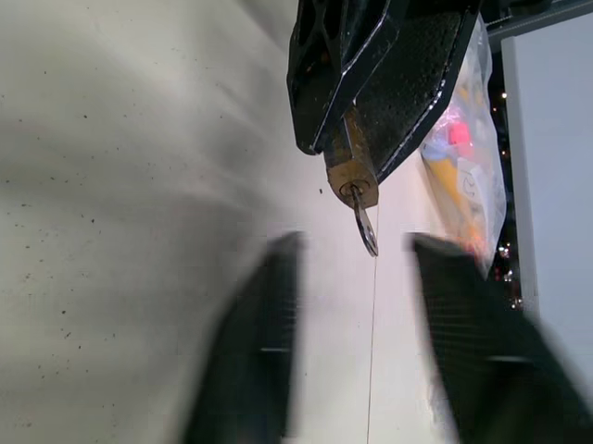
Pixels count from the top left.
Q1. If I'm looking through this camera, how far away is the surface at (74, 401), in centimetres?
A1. Around 8.4 centimetres.

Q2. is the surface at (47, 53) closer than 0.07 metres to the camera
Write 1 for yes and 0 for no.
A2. 0

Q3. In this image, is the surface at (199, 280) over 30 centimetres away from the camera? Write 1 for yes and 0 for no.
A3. 0

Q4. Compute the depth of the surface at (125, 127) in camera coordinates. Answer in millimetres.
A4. Somewhere near 103 millimetres.

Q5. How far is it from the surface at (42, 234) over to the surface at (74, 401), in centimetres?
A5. About 4.0 centimetres.

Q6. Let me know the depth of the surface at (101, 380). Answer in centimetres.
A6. The depth is 8.9 centimetres.

